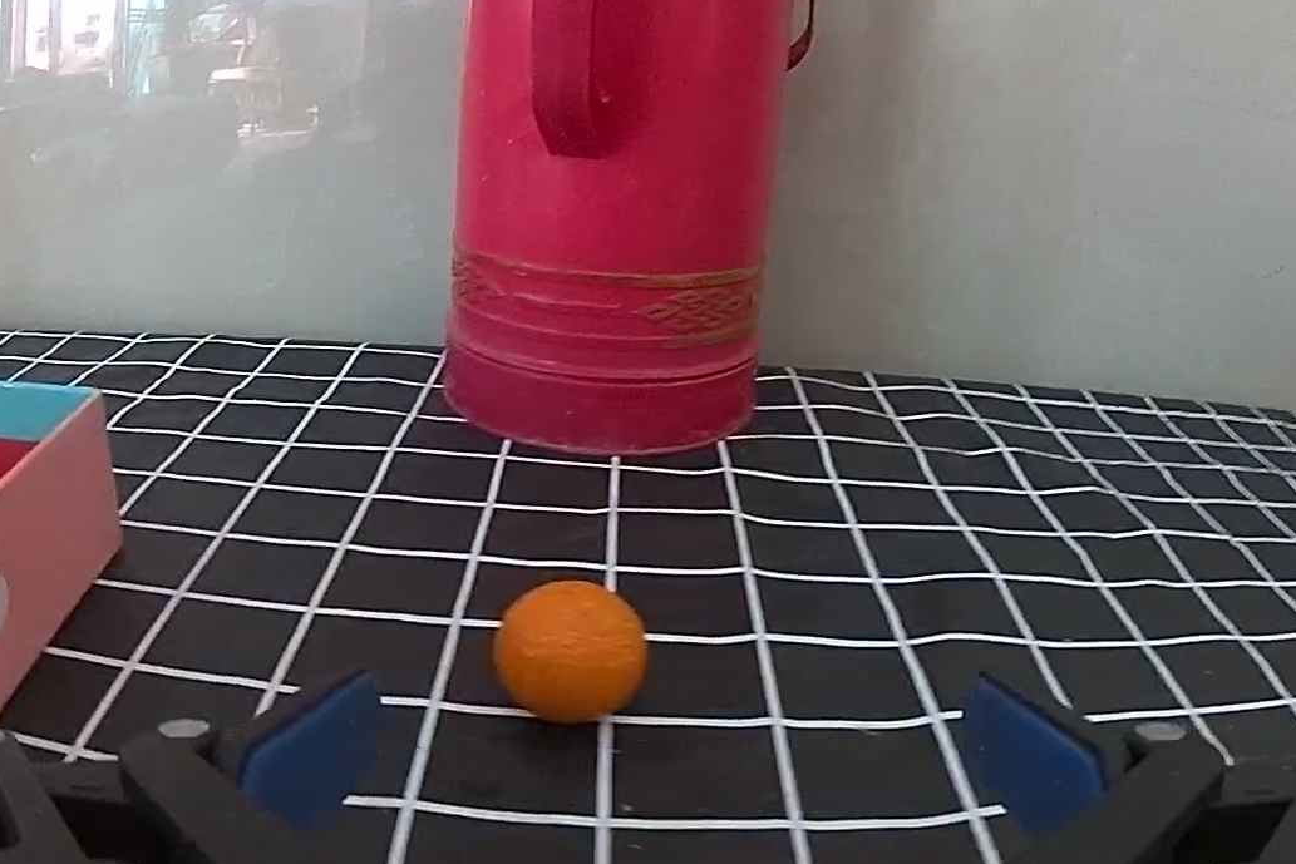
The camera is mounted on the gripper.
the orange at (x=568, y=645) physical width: 4cm
